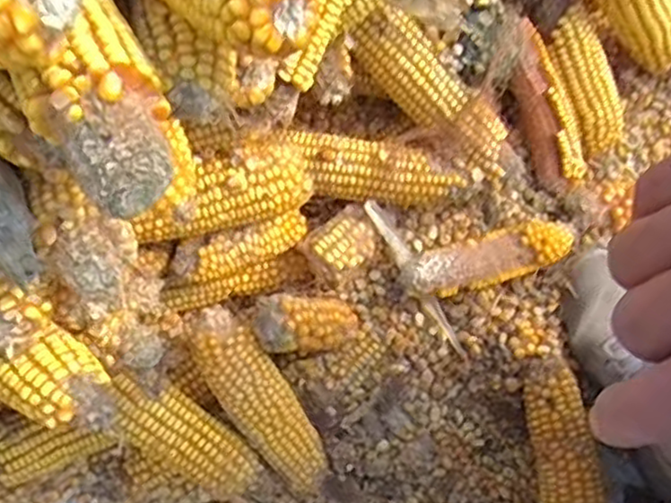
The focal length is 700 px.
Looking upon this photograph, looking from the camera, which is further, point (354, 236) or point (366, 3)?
point (354, 236)

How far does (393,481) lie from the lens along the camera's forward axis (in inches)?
22.23

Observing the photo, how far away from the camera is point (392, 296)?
1.885 ft

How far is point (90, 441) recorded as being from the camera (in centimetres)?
59.8

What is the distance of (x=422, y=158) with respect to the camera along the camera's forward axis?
524 millimetres

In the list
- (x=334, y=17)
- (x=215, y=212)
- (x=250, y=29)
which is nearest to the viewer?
(x=250, y=29)

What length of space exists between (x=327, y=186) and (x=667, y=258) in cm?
36.5

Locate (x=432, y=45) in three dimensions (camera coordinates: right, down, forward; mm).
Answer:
(72, -153, 515)

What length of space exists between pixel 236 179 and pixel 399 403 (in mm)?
232

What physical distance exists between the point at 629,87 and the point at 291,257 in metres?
0.362

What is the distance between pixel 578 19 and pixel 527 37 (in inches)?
1.87

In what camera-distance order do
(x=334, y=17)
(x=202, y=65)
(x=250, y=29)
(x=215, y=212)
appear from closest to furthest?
1. (x=250, y=29)
2. (x=202, y=65)
3. (x=334, y=17)
4. (x=215, y=212)

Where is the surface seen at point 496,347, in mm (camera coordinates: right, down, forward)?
(133, 79, 571)

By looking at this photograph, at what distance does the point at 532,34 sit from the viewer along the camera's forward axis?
549 mm

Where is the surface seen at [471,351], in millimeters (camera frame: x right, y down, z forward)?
(113, 83, 573)

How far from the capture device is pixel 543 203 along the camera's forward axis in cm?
59.5

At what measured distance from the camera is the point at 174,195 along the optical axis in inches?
15.22

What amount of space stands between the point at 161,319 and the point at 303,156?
0.576 feet

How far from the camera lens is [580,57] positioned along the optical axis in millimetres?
568

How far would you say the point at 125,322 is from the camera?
17.89 inches

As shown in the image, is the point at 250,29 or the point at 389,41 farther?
the point at 389,41

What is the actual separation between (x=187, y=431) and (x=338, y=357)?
0.132m

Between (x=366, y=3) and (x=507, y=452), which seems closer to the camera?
(x=366, y=3)
